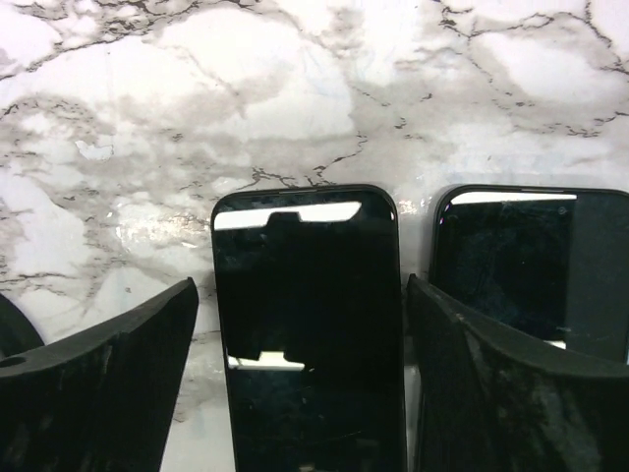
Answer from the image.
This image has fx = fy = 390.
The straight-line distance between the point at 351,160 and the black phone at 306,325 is 2.6 inches.
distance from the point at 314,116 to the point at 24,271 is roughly 5.6 inches
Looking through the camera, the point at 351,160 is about 5.9 inches away.
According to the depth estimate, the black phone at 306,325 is 5.9 inches from the camera.
